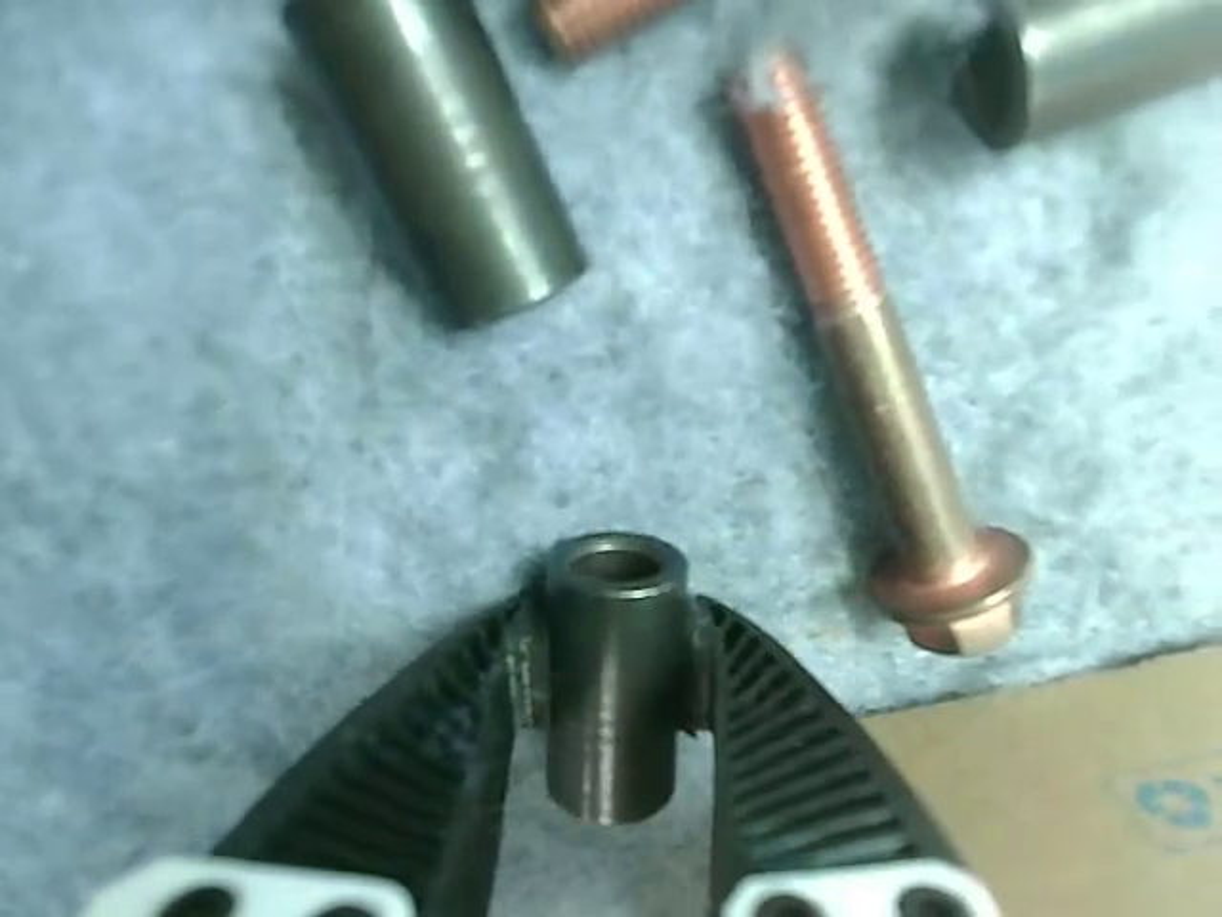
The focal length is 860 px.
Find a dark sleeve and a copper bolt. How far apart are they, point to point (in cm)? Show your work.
Dark sleeve: at (615, 671), depth ≈ 10.2 cm
Copper bolt: at (881, 383), depth ≈ 9.8 cm
Difference across the image ≈ 4.5 cm
Depth difference = 10.2 − 9.8 = 0.4 cm
Distance = √(difference across the image² + depth difference²) = √(4.5² + 0.4²) = 4.5 cm
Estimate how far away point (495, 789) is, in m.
0.10
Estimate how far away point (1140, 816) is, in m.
0.10
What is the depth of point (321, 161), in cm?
9.4
